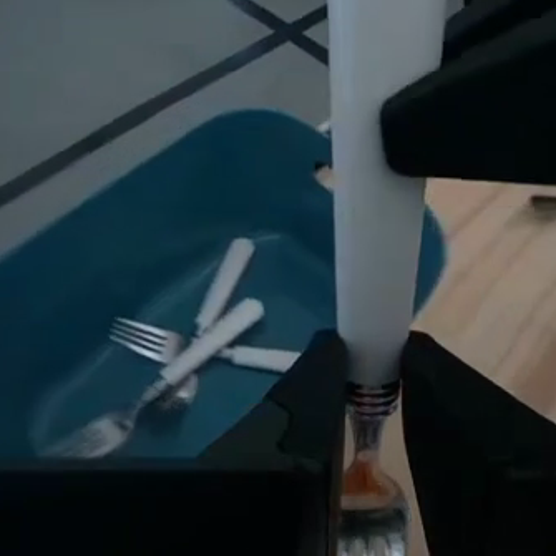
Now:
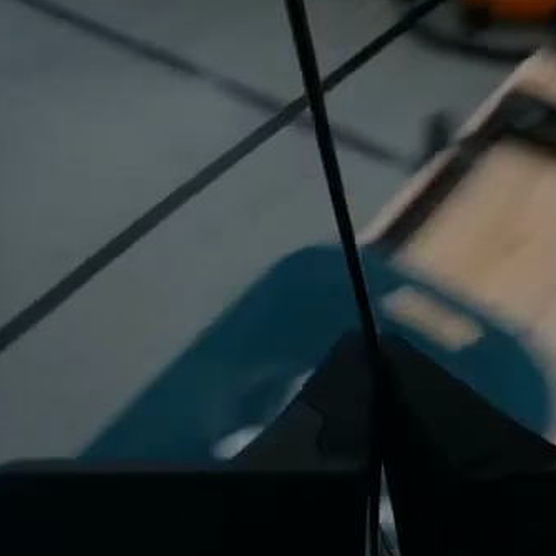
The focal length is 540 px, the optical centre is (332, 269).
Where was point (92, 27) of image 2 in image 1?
out of view
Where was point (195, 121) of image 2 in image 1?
[194, 28]
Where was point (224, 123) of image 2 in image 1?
[224, 34]
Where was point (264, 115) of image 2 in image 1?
[266, 28]
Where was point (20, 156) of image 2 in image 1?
[10, 36]
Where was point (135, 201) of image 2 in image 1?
[122, 100]
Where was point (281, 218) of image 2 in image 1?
hidden
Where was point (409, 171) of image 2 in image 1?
hidden
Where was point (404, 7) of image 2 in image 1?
out of view
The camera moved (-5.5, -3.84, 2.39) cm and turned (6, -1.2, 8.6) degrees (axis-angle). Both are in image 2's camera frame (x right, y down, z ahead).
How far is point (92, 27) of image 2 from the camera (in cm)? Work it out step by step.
Same point in image 1: out of view, so can't triangulate
Depth ≈ 260.8 cm
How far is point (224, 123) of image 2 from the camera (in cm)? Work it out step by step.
Same point in image 1: (224, 34)
Lens distortion: small
Without the rotation = (224, 34) rotated by (-6, 1.2, -8.6) degrees = (211, 116)
Disparity in x = 211 − 224 = -13 px
Pixels from centre = 211 − 332 = -121 px
Depth = (focal length × move right − pixels from centre × move ahead) ÷ disparity = (540 × (-5.5) − (-121) × 2.39) ÷ (-13) = (-2970 − (-289.19)) ÷ (-13) = -2680.81 ÷ (-13) = 206.2 cm
